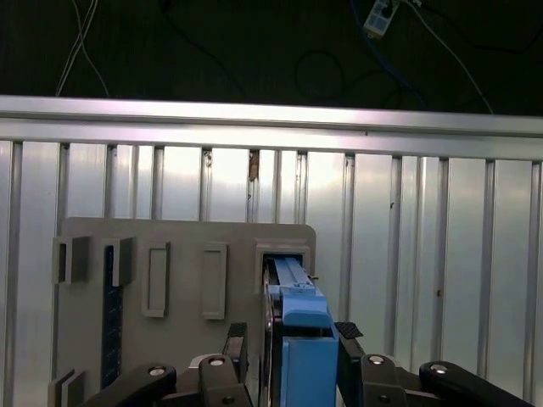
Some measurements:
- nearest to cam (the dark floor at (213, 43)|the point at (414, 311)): The point at (414, 311)
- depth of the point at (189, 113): 28 cm
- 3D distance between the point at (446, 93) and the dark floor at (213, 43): 79 cm
